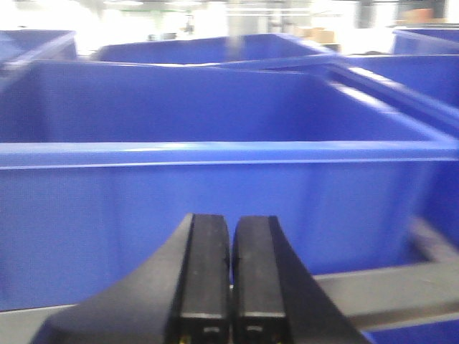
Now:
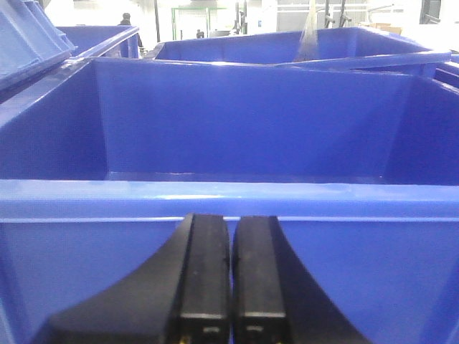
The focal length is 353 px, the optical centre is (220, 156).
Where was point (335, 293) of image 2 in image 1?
hidden
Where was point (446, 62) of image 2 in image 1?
[332, 62]
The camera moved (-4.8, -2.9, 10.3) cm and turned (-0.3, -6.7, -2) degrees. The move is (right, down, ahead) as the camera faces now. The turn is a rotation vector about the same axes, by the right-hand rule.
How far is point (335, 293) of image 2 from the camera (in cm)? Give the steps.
Same point in image 1: hidden, so can't triangulate
Depth ≈ 21.9 cm
